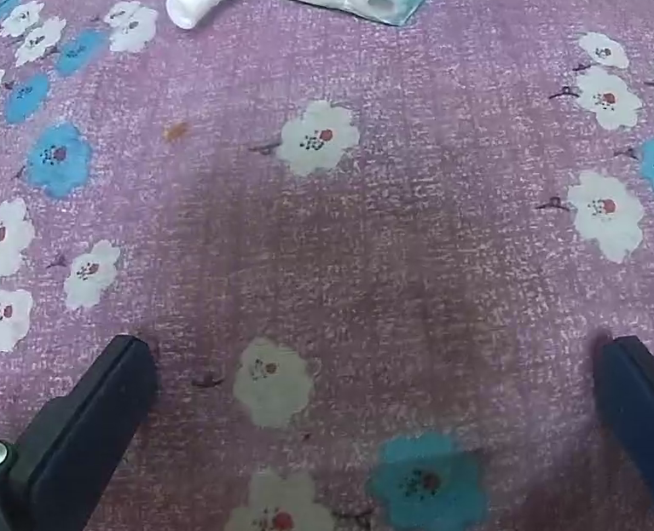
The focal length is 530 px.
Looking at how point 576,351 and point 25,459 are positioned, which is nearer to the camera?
point 25,459

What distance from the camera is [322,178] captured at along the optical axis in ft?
0.453

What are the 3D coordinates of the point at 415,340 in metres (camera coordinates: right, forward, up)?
(0.020, 0.118, -0.017)

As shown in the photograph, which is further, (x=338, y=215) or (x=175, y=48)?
(x=175, y=48)

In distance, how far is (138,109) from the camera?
6.07 inches

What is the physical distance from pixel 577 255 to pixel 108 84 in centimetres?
15.5

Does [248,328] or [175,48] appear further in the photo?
[175,48]

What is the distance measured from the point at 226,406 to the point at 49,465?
0.049 metres

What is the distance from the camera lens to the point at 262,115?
14.9cm

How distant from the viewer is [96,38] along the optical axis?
0.172 meters

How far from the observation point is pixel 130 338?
0.109 m

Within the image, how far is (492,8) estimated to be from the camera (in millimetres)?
163

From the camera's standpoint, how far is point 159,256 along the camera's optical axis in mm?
132

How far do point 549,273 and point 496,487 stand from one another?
54 mm

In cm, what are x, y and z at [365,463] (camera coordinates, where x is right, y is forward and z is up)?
(0.7, 10.8, -4.3)

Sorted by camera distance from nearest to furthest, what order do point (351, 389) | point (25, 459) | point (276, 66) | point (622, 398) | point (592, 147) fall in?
point (25, 459) < point (622, 398) < point (351, 389) < point (592, 147) < point (276, 66)

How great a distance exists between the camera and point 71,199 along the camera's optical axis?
0.142 meters

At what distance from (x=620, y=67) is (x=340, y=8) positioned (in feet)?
0.326

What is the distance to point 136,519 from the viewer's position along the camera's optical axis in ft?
0.345

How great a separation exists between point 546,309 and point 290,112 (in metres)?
0.090

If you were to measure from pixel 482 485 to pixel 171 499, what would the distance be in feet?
0.222

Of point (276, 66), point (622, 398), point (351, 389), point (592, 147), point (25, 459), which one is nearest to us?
point (25, 459)

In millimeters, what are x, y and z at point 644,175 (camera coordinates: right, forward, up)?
(92, 130, 24)
